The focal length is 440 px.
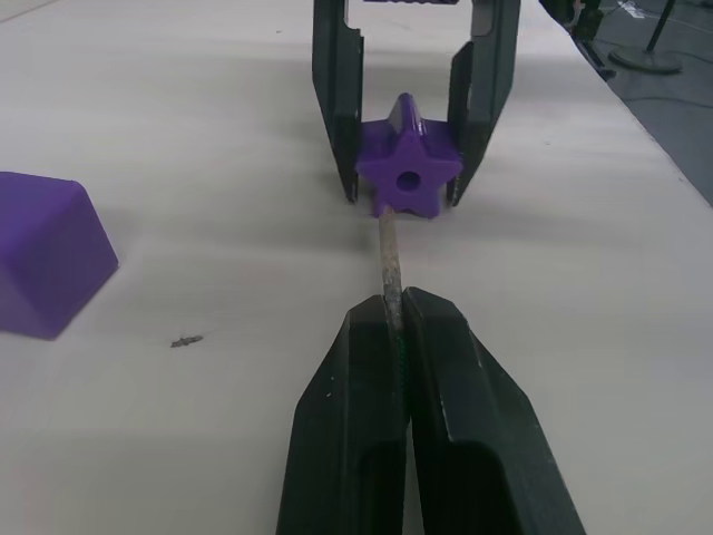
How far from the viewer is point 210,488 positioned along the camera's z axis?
0.278 feet

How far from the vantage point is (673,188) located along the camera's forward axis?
0.552 ft

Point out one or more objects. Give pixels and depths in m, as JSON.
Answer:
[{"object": "purple star-shaped block", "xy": [409, 169], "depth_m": 0.136}]

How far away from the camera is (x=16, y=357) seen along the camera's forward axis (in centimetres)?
10.7

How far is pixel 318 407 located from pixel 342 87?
0.335ft

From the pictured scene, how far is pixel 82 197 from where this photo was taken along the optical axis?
0.110 m

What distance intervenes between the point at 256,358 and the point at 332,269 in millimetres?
36

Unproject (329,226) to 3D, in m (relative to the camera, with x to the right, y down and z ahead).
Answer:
(-0.009, -0.013, 0.144)

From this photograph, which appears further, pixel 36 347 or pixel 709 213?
pixel 709 213

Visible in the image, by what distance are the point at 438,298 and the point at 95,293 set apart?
0.312ft

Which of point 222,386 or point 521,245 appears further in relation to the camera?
point 521,245

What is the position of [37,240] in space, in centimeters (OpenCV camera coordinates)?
(-7.3, -0.6, 9.9)

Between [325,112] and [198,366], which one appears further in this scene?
[325,112]

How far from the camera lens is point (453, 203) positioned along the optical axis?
0.152 metres

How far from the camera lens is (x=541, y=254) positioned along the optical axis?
13.7 cm

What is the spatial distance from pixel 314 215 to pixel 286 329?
1.92 inches

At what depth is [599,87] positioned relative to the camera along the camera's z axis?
243 mm

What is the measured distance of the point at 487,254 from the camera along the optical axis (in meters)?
0.137
